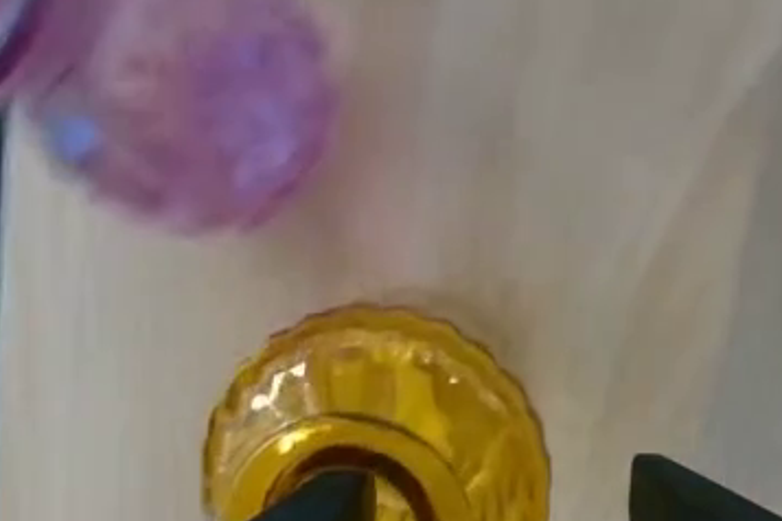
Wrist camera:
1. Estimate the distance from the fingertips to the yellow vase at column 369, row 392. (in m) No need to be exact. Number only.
0.03
